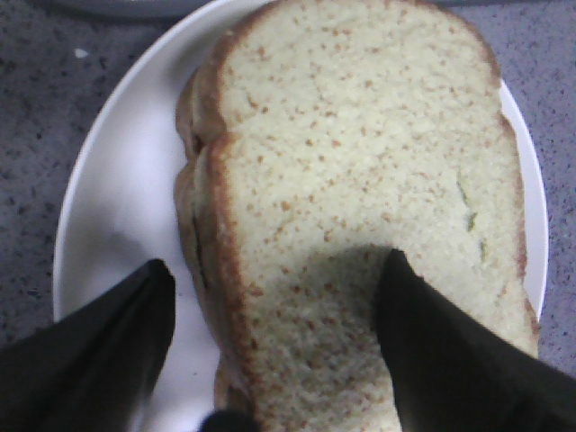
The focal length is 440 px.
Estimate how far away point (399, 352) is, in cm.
10.5
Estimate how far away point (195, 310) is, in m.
0.140
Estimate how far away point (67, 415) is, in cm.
6.8
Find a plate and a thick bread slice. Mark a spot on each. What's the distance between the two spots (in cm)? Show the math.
Plate: at (119, 213), depth ≈ 12.8 cm
Thick bread slice: at (343, 126), depth ≈ 12.0 cm
Difference across the image ≈ 6.8 cm
Depth difference = 12.8 − 12.0 = 0.8 cm
Distance = √(difference across the image² + depth difference²) = √(6.8² + 0.8²) = 6.8 cm
